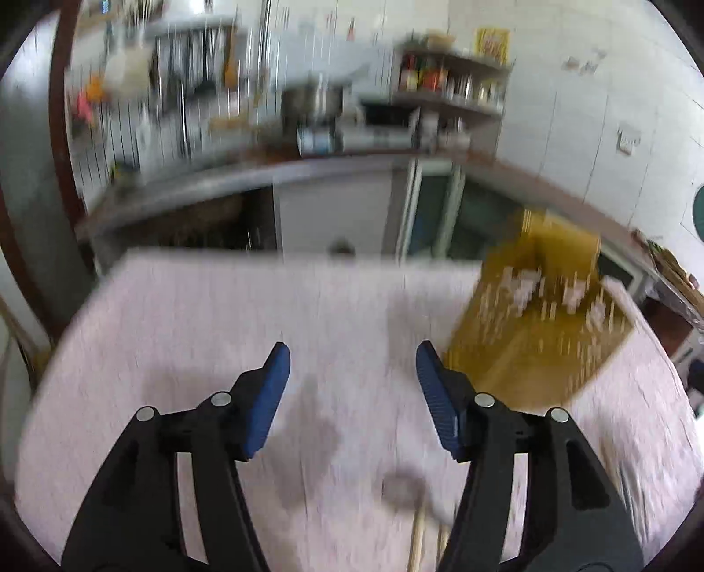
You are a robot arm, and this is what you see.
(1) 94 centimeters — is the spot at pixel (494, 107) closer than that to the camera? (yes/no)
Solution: No.
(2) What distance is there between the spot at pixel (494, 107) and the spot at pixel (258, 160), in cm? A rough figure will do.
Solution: 143 centimeters.
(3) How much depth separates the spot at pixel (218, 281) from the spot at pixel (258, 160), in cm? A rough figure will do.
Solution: 47 centimeters.
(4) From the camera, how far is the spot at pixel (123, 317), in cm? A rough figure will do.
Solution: 24 centimeters.
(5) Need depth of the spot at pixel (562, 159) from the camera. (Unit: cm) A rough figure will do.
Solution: 111 centimeters.
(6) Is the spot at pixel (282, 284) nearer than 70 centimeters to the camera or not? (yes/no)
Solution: Yes.
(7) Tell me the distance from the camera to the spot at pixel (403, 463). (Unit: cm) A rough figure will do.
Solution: 17 centimeters.
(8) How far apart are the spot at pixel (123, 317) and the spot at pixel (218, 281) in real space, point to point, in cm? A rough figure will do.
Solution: 14 centimeters.
